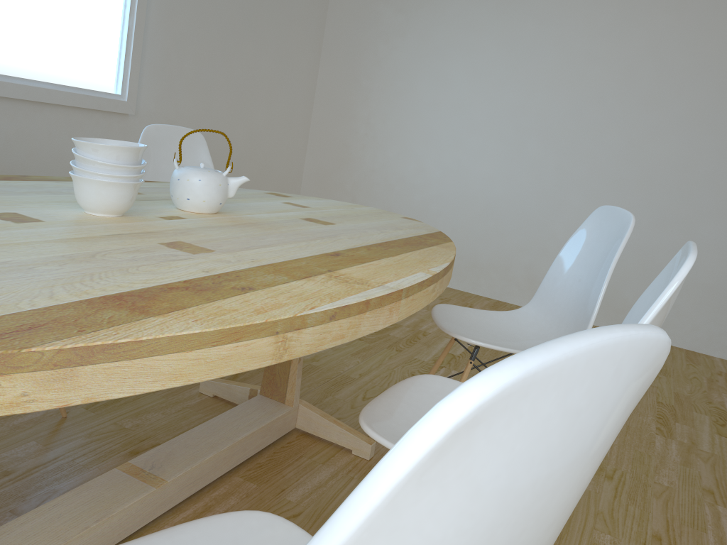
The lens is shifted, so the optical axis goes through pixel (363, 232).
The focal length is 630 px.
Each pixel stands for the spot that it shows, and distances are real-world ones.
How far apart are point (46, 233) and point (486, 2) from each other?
3938 mm

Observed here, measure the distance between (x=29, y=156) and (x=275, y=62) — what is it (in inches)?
78.8

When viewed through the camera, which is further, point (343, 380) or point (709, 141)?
point (709, 141)

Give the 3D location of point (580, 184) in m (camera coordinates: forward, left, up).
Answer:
(4.21, -1.45, 0.33)

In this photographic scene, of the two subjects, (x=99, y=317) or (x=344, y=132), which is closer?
(x=99, y=317)

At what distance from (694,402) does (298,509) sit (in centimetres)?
223

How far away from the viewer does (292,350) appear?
2.88 ft

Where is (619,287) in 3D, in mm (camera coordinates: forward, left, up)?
(4143, -1688, -357)

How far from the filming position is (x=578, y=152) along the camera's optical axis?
4198 mm

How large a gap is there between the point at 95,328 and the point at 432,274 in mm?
752

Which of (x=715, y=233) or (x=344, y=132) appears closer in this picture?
(x=715, y=233)

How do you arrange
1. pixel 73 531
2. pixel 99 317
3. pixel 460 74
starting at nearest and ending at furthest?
pixel 99 317
pixel 73 531
pixel 460 74

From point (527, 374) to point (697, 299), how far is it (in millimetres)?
4210

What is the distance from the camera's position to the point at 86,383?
0.66m

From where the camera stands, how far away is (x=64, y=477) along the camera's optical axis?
5.31 ft

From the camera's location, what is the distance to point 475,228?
4.54m

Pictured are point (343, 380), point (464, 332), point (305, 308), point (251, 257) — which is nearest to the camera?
point (305, 308)

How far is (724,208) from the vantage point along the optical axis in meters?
3.85

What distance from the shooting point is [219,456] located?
5.54 feet

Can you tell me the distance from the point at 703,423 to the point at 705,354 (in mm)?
1364

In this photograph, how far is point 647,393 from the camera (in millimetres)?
3027

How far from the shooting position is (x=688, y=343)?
3987 mm

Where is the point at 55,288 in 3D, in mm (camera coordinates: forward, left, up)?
(808, 396, -71)
